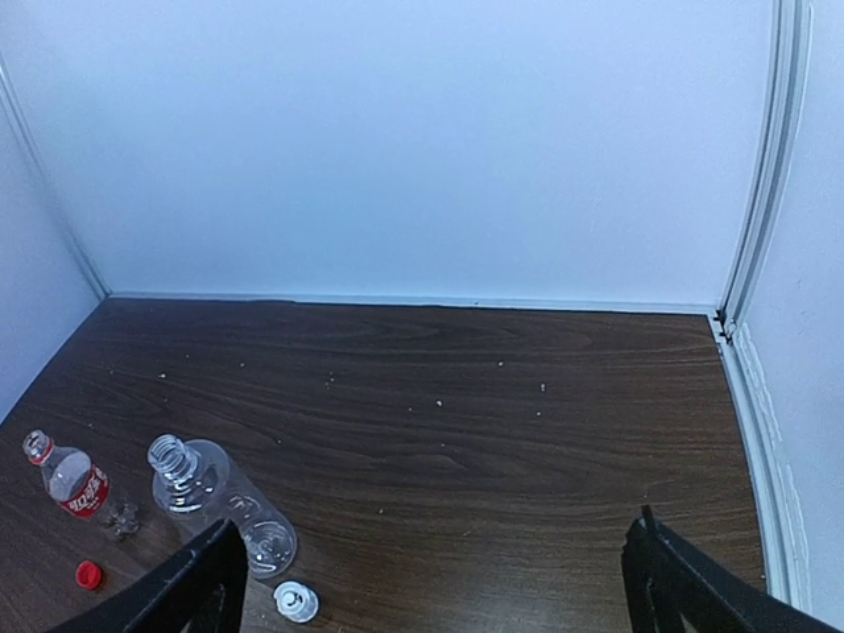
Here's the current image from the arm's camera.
The jaws are nearer to one of the bottle @ (201,487) and the red label, namely the bottle.
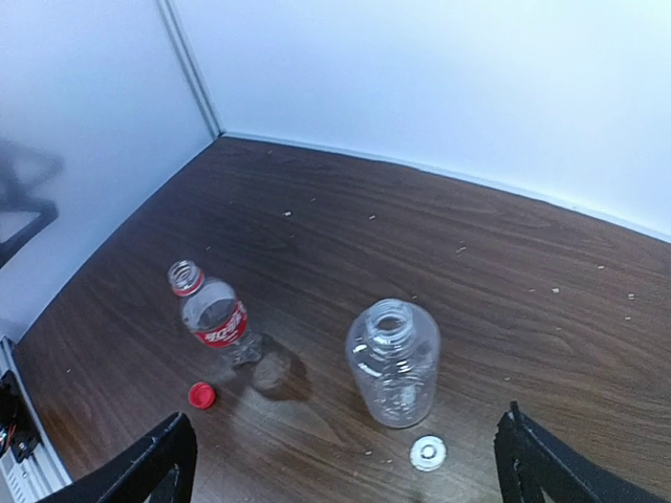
The jaws are nearer to one of the red cap and the bottle @ (392,350), namely the bottle.
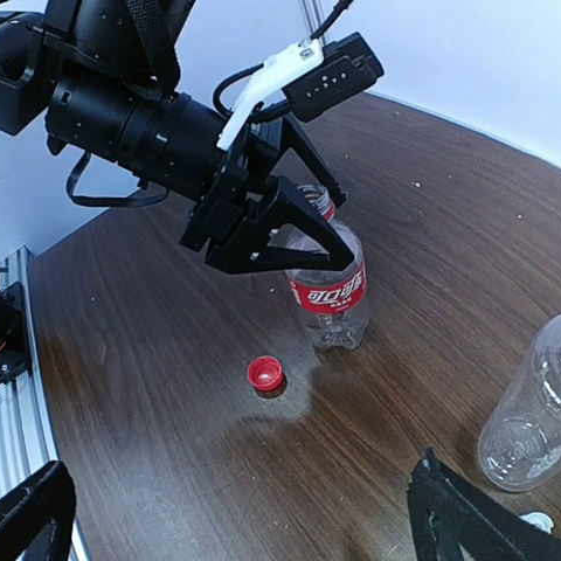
The jaws are nearer to one of the red cap and the red label @ (336,298), namely the red label.
